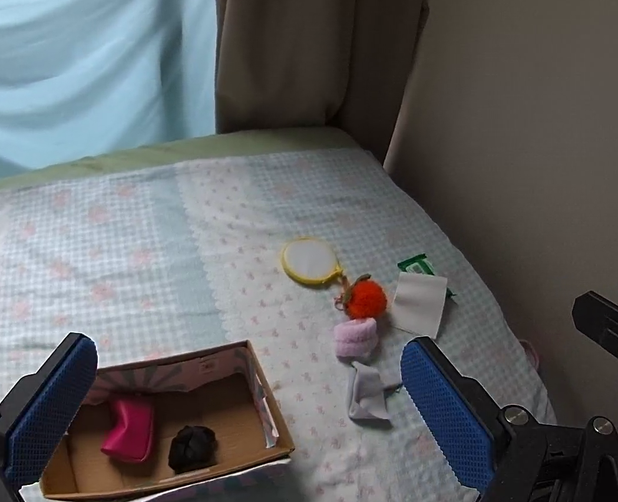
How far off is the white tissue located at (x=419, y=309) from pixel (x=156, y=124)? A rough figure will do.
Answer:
Approx. 95cm
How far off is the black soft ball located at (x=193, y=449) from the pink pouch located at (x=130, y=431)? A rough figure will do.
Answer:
Approx. 9cm
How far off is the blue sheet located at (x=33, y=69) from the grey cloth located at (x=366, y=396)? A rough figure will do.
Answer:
Approx. 114cm
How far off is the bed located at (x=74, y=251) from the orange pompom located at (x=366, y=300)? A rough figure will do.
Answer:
Approx. 56cm
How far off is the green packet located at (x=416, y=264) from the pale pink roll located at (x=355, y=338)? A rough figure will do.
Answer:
Approx. 23cm
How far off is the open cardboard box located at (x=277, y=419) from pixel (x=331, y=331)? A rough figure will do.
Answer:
Approx. 23cm
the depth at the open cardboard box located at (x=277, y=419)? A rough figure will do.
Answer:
Approx. 42cm
